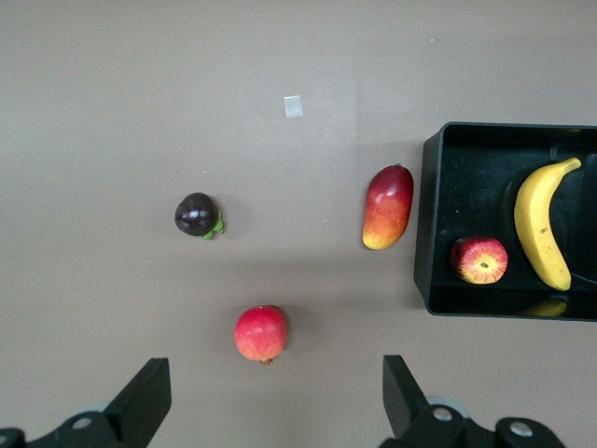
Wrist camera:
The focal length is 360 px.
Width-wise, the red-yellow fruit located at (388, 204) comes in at six centimetres.
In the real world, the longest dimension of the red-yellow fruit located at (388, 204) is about twelve centimetres.
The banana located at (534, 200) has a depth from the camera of forty-nine centimetres.
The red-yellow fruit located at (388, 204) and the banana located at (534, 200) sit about twenty centimetres from each other.
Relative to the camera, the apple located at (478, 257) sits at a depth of forty-eight centimetres.
